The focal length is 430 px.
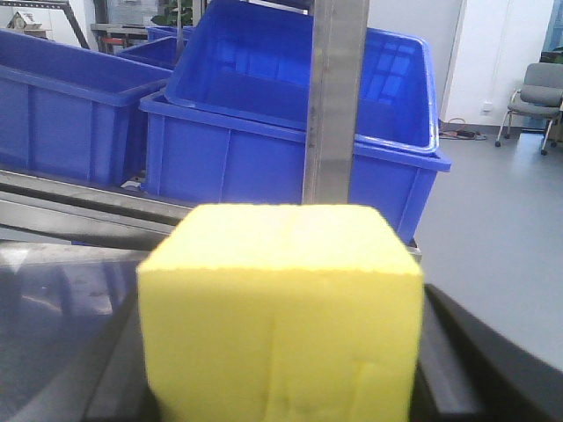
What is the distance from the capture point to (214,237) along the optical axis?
8.6 cm

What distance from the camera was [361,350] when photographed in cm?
7.8

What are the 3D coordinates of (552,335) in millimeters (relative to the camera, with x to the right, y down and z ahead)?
(1015, 522, 1639)

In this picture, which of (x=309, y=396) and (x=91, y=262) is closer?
(x=309, y=396)

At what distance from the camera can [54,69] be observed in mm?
906

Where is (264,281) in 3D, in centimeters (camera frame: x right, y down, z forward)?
(-0.3, 1.4, 7.4)

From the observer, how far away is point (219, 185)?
0.684m

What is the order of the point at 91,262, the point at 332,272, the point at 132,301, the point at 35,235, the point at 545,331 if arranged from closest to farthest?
1. the point at 332,272
2. the point at 132,301
3. the point at 91,262
4. the point at 35,235
5. the point at 545,331

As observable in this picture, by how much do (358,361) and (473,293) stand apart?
2.020 meters

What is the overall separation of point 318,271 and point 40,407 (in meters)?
0.050

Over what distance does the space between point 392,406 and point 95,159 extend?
67.9cm

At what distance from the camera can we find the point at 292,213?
3.96 inches

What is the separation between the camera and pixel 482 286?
1.940 m

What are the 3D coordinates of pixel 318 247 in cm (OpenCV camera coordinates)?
(0.7, 1.0, 8.2)

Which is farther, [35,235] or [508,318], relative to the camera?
[508,318]

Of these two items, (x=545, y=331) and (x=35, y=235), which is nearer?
(x=35, y=235)

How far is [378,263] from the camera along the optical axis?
7.6 centimetres

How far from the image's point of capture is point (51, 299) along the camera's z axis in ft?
1.673

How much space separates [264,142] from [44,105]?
33.2 cm

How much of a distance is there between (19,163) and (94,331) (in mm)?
368

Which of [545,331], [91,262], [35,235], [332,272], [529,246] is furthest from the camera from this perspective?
[529,246]

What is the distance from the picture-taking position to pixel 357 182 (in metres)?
0.661
